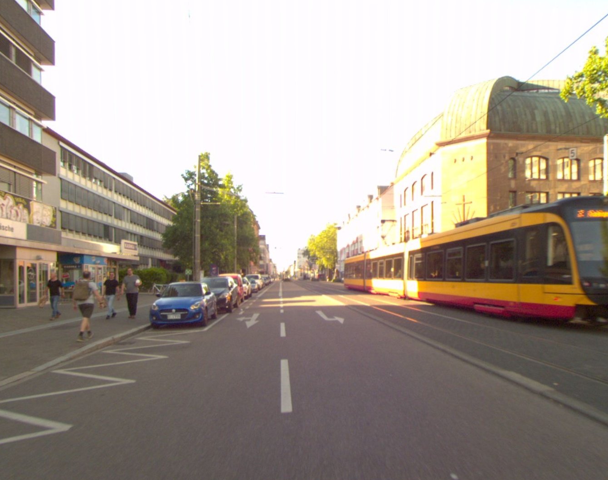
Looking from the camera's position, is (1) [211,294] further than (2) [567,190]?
No

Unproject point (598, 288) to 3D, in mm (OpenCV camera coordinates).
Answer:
(6447, 1069, 8792)

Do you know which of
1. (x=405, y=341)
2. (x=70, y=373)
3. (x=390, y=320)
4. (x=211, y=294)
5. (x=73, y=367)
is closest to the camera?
(x=70, y=373)

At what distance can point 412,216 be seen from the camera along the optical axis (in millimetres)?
56681

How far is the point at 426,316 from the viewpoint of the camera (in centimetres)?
1484

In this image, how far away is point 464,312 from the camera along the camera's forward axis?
16.2m

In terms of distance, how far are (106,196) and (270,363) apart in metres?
52.1

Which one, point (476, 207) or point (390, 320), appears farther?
point (476, 207)

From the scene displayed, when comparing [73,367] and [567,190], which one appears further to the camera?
[567,190]

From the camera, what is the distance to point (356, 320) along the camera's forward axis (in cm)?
1420

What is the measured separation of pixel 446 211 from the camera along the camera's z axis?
4542 centimetres

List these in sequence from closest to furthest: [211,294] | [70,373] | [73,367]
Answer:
[70,373] → [73,367] → [211,294]

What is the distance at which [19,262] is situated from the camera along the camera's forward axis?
1866cm

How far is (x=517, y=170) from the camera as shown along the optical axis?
143ft

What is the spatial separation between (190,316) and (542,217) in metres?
10.3

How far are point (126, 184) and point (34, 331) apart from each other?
51.9m

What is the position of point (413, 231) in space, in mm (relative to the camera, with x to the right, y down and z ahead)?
(15072, -997, 56579)

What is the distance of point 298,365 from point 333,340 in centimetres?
280

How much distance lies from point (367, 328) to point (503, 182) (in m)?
37.3

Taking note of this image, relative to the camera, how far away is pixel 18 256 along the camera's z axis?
18.7 meters

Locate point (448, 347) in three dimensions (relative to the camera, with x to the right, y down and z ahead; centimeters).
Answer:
(309, 232, 854)

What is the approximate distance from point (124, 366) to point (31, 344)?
12.7 ft

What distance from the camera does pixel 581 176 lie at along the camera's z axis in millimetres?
44319
